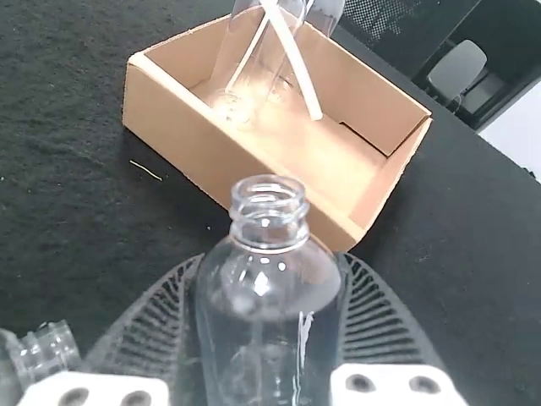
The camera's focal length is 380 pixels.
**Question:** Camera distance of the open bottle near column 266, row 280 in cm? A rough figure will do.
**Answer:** 12 centimetres

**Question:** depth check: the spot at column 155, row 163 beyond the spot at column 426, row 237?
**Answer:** Nope

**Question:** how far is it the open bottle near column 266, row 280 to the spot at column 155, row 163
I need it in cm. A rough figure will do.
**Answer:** 13 centimetres

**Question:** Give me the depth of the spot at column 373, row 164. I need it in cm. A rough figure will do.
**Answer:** 30 centimetres

